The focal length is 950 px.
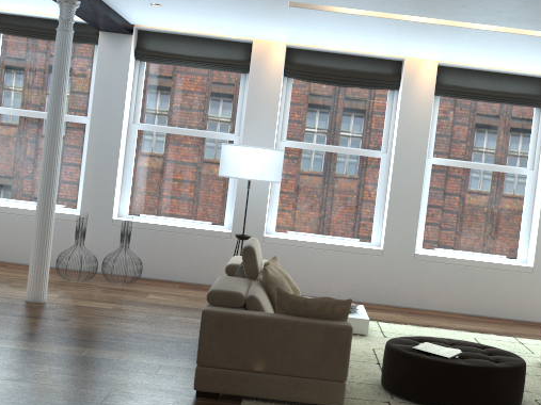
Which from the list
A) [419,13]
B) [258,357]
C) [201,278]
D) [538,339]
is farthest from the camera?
[201,278]

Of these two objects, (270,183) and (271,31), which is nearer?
(271,31)

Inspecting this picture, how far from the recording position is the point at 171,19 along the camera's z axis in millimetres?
10363

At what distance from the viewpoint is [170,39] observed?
38.2 ft

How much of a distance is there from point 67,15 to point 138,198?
329 centimetres

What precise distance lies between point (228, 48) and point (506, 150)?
367cm

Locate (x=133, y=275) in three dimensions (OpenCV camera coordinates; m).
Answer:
(-1.64, 0.88, 11.51)

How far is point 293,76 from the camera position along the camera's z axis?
11.6m

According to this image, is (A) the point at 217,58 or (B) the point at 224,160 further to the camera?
(A) the point at 217,58

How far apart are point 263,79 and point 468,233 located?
319 cm

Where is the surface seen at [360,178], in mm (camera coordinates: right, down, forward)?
(1115, -299, 11709)

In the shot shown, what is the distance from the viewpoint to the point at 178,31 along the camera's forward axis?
37.3ft

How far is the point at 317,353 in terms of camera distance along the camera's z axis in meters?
6.22

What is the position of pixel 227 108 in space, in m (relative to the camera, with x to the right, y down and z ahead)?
(-0.53, -1.17, 11.76)

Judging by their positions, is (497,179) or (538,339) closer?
(538,339)

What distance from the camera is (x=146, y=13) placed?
10093mm

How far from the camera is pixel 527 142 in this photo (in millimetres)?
11660

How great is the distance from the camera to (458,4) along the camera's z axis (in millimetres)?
7377

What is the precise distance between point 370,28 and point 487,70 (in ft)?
9.47

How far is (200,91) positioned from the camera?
11.8 m

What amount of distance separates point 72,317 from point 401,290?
173 inches

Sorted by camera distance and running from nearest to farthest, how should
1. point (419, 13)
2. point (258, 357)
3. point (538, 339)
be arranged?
point (258, 357), point (419, 13), point (538, 339)

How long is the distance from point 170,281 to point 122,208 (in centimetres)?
113
